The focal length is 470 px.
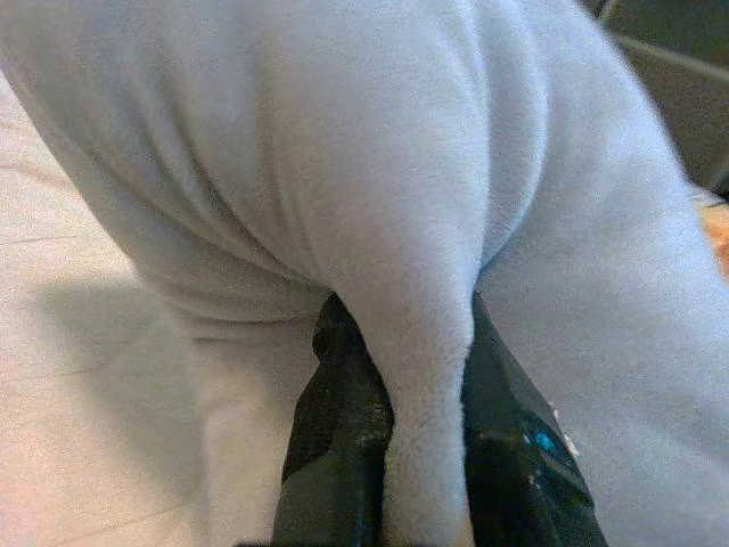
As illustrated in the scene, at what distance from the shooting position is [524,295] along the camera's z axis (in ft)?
0.345

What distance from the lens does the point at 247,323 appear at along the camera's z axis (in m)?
0.120

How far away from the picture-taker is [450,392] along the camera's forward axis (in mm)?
60

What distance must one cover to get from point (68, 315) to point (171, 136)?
294 millimetres

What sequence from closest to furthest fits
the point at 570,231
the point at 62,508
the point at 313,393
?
the point at 313,393 → the point at 570,231 → the point at 62,508

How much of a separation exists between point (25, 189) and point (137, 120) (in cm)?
42.3

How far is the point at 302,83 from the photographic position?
0.071 metres

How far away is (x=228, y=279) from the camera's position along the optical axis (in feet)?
0.355

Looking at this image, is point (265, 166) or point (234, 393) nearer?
point (265, 166)

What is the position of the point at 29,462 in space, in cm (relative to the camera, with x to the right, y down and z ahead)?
(-17.5, 9.6, 24.1)

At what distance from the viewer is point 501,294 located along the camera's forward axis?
0.345 feet

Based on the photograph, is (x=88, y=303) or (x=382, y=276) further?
(x=88, y=303)

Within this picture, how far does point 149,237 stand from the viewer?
0.336 feet

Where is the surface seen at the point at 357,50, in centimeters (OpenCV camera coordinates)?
(-0.2, -3.5, 7.2)

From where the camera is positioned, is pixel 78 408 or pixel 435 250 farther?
pixel 78 408

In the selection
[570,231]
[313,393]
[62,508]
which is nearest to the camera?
[313,393]

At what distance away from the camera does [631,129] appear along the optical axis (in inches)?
4.47

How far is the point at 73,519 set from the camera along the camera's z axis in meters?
0.227

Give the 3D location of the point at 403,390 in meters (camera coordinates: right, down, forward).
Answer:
(0.005, 0.015, 0.061)

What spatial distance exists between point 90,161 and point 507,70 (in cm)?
8.8

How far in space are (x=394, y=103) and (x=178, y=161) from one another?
4.1cm

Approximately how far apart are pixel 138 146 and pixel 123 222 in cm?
2.2
